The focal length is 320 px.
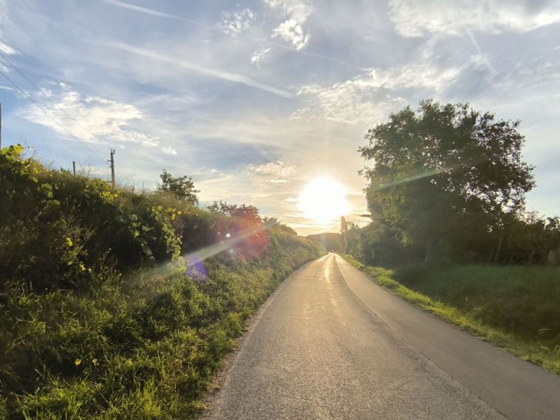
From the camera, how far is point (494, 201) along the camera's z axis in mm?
23433

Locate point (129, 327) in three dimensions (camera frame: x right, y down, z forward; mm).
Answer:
(-2398, 1870, 5153)

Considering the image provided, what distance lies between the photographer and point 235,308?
9076mm

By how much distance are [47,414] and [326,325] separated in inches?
246

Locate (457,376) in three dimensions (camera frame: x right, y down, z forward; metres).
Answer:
(2.91, 2.72, 5.26)

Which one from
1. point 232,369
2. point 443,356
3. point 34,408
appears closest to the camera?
point 34,408

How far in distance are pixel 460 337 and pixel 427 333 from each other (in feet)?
2.61

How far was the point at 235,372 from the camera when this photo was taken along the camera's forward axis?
498cm

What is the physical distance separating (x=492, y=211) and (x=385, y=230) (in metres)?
15.1

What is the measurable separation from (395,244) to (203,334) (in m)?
34.3

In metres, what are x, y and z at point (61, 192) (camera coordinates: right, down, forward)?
(-4.33, -0.35, 6.42)

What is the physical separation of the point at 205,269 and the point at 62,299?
19.3 feet

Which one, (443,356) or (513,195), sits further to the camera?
(513,195)

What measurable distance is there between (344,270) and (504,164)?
603 inches

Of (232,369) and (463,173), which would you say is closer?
(232,369)

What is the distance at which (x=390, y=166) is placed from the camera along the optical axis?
87.5 feet

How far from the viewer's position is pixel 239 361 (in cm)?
546

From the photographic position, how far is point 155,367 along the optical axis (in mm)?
4395

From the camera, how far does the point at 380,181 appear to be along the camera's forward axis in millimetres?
27862

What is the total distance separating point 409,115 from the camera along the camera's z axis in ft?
82.9

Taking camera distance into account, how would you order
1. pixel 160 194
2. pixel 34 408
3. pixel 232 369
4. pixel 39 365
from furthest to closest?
pixel 160 194
pixel 232 369
pixel 39 365
pixel 34 408

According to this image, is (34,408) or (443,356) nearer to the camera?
(34,408)

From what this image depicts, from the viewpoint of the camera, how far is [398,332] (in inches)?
319
